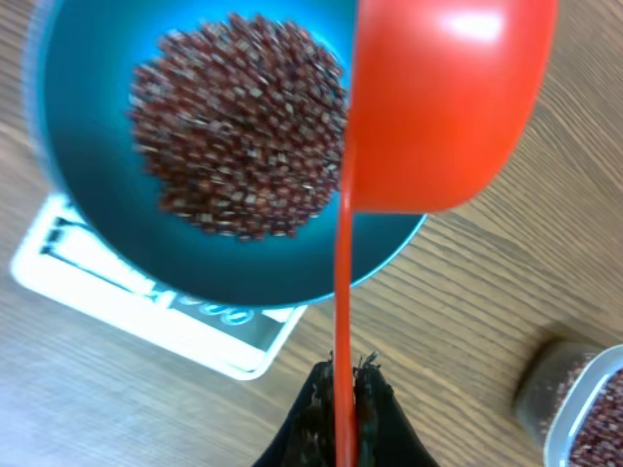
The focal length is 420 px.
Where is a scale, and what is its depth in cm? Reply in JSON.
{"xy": [66, 266], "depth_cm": 23.0}
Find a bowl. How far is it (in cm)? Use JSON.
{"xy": [95, 36], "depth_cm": 17.2}
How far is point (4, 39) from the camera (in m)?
0.225
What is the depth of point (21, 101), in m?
0.229
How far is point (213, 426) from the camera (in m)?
0.279
